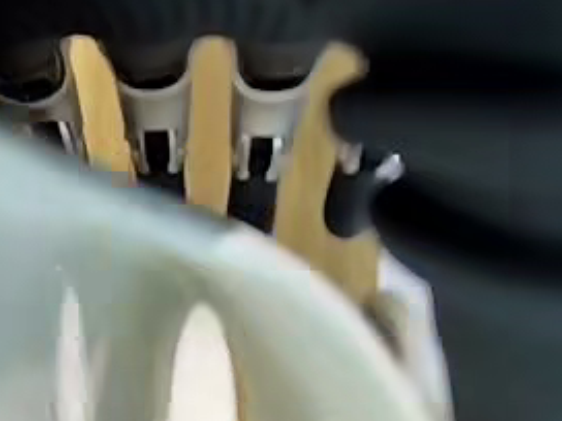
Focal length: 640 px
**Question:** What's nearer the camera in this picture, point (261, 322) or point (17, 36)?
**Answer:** Point (17, 36)

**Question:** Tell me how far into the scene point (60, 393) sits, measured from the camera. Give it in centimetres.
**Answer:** 14.3 cm

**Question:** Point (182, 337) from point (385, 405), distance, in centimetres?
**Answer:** 6.8 cm

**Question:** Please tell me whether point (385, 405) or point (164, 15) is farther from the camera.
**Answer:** Point (385, 405)

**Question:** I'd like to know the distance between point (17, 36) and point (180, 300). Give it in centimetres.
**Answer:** 8.4 cm

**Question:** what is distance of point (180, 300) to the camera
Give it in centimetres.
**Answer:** 15.8 cm

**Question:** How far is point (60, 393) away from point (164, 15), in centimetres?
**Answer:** 9.9 cm

